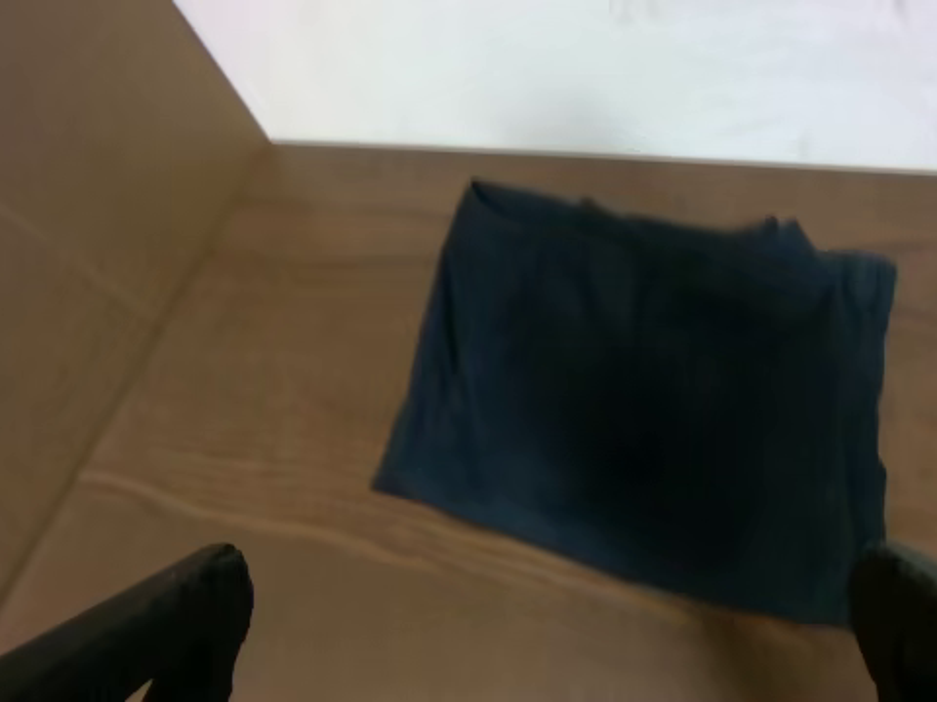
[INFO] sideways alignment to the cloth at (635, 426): 5.0 cm to the right
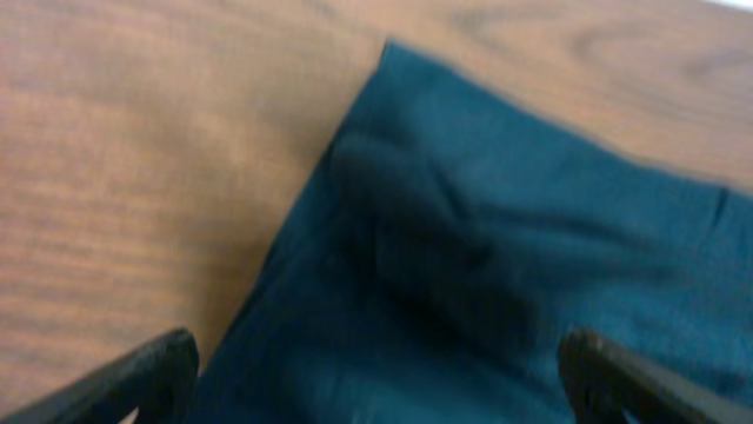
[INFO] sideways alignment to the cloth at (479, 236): 5.4 cm to the right
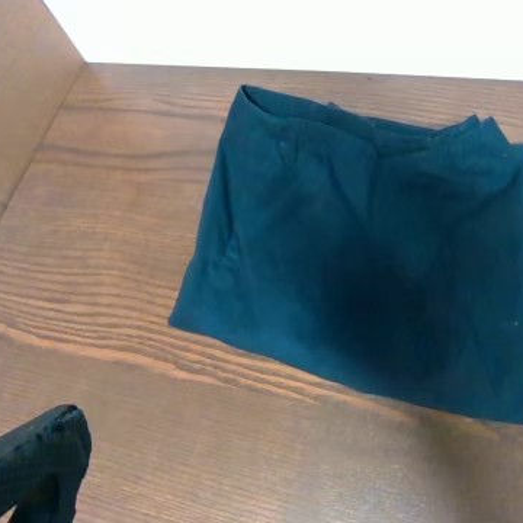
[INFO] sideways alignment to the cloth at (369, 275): 4.5 cm to the right
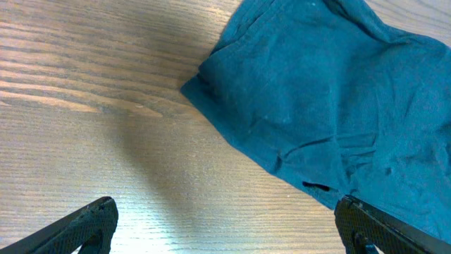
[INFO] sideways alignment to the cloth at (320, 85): 12.2 cm to the right
